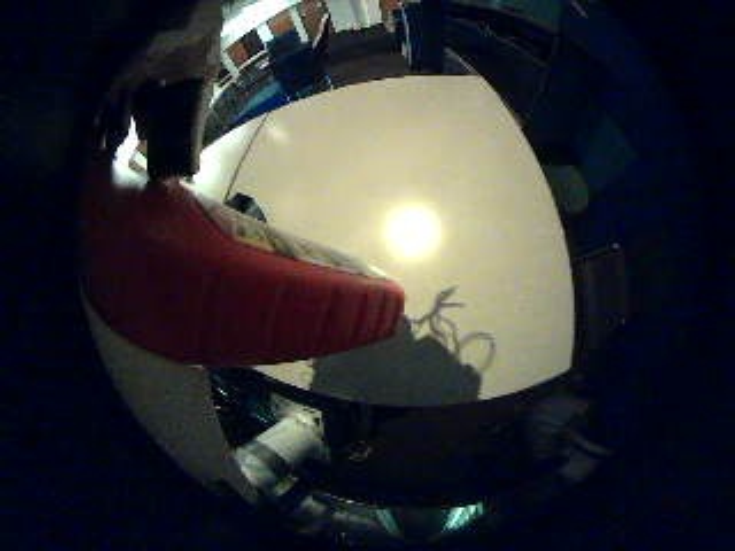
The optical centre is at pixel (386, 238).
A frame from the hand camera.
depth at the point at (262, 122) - 53 centimetres.
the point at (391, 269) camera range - 27 centimetres.
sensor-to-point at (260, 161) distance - 42 centimetres.
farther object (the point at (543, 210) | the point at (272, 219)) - The point at (272, 219).
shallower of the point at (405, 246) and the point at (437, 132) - The point at (405, 246).
